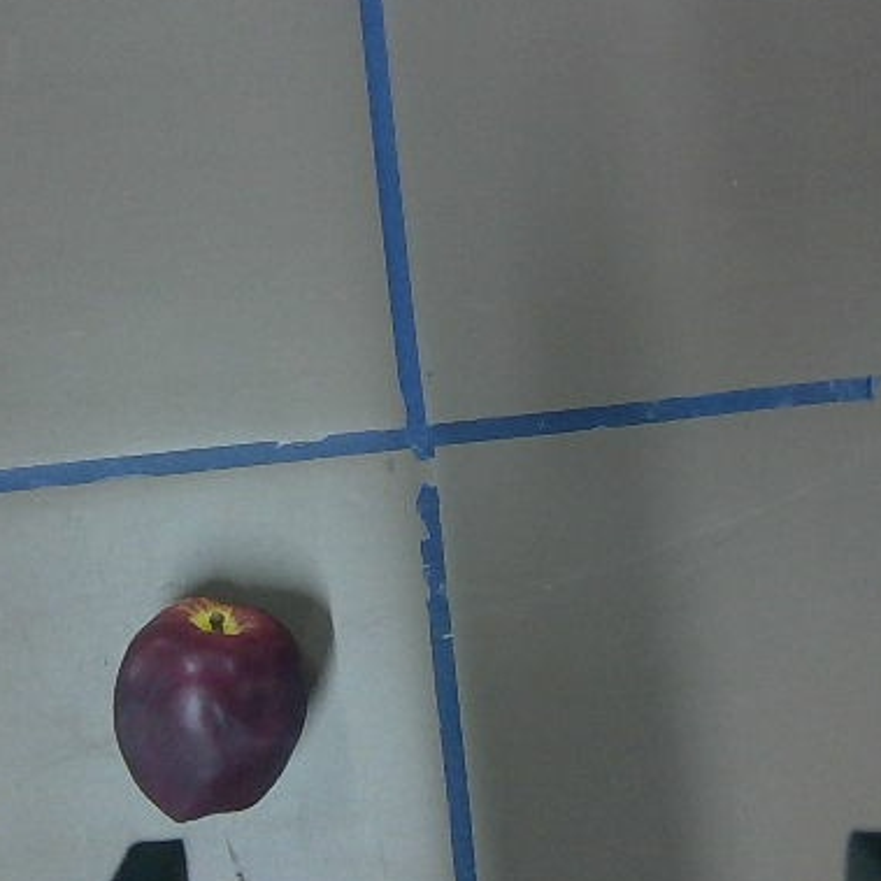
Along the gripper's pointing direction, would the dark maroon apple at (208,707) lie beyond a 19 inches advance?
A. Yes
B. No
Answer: B
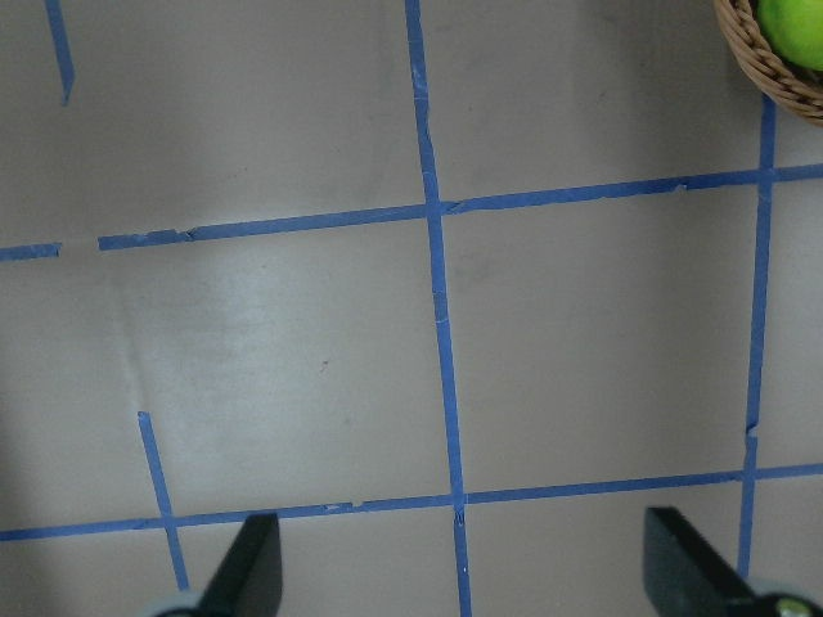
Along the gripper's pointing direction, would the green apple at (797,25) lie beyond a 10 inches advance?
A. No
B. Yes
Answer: A
